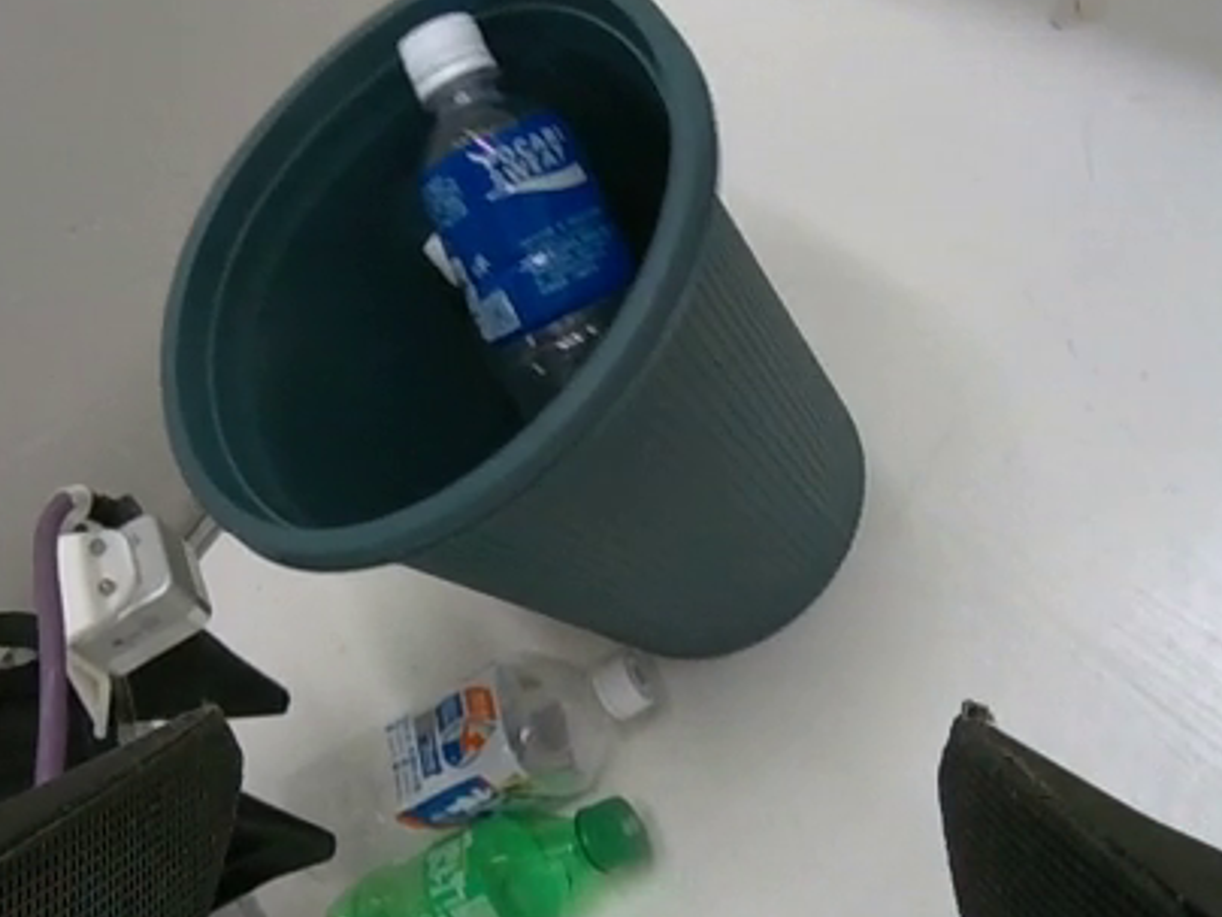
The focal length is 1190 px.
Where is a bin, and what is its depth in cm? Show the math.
Position in the image: (666, 431)
Opposite edges: (190, 487), (744, 245)
Size in pixels = √((744 - 190)² + (487 - 245)²) = 605 px
Actual size ≈ 21.0 cm
Distance = focal length × actual size / size in pixels = 1190 × 21.0 / 605 = 41.3 cm
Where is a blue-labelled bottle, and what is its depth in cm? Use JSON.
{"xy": [521, 234], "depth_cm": 42.6}
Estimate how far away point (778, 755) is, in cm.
54.7
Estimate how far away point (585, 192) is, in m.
0.436
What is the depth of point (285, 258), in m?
0.486
